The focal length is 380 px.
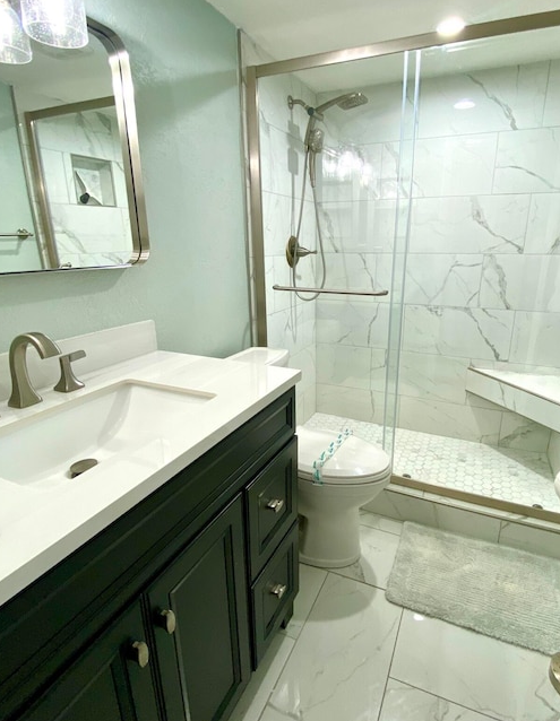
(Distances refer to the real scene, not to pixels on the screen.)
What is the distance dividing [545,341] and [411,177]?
3.97ft

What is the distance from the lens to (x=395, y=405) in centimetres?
213

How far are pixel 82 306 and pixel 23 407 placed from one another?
0.33 m

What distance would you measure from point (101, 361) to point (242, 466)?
562mm

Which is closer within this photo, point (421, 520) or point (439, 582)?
point (439, 582)

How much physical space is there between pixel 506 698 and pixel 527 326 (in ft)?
5.53

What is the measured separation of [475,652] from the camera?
1.31 meters

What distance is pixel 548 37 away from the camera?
4.90ft

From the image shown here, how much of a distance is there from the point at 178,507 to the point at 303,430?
3.35 feet

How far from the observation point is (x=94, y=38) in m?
1.06

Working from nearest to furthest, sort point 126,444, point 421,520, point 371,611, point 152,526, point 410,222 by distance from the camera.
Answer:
point 152,526 → point 126,444 → point 371,611 → point 421,520 → point 410,222

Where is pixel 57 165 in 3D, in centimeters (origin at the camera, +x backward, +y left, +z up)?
(-102, 57, 51)

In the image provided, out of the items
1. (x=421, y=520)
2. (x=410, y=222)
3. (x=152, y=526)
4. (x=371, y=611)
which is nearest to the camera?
(x=152, y=526)

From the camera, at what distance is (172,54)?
1.28 metres

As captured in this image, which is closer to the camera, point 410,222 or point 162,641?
point 162,641

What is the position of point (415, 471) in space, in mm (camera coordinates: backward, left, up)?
(-2022, -727, -579)

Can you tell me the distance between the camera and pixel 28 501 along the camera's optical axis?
0.62 metres

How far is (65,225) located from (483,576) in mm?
1944

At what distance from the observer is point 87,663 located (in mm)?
638

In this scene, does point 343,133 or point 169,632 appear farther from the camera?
point 343,133

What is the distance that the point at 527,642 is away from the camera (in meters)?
1.32

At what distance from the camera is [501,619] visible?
4.59 feet

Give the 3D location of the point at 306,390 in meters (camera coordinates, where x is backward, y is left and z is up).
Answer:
(-2.46, -0.18, -0.18)
